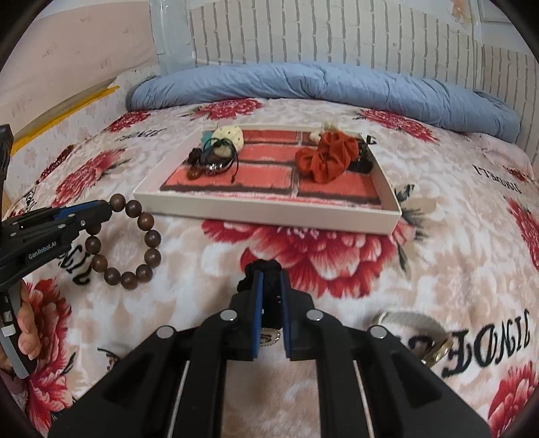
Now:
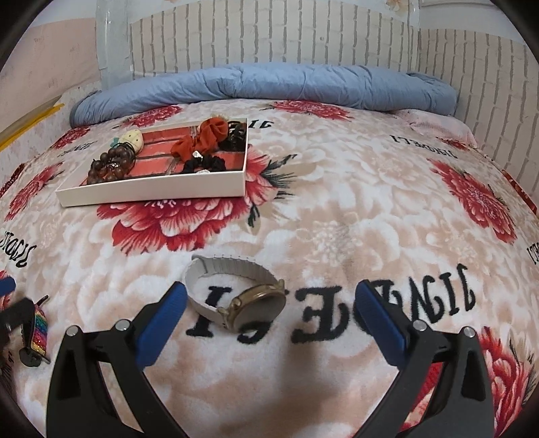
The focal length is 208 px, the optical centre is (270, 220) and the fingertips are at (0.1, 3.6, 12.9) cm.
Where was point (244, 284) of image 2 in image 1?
[409, 331]
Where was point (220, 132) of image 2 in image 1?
[353, 152]
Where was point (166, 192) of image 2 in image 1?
[308, 220]
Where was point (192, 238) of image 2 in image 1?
[355, 282]
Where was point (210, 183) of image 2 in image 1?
[364, 219]
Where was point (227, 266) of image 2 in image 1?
[401, 317]
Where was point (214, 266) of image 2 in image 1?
[391, 317]
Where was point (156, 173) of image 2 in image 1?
[277, 187]
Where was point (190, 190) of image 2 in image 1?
[339, 222]
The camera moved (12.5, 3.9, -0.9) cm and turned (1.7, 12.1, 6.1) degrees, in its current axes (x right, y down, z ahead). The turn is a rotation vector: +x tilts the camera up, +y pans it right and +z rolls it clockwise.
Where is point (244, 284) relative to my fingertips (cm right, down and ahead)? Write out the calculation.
In image 1: (409, 331)
Lens distortion: too large to triangulate
Estimated depth ≈ 16.3 cm
Right of the camera ≈ -2.1 cm
Down from the camera ≈ 5.2 cm
Offset = (right, down, depth) - fingertips = (-2.1, 5.2, 16.3) - (0.1, 3.6, 12.9) = (-2.2, 1.6, 3.4) cm
Would the fingertips close on that exact spot? no
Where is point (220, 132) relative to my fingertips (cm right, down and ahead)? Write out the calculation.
In image 1: (353, 152)
Lens distortion: too large to triangulate
Estimated depth ≈ 29.8 cm
Right of the camera ≈ -7.7 cm
Down from the camera ≈ -13.8 cm
Offset = (right, down, depth) - fingertips = (-7.7, -13.8, 29.8) - (0.1, 3.6, 12.9) = (-7.8, -17.4, 16.9) cm
Would the fingertips close on that exact spot? no
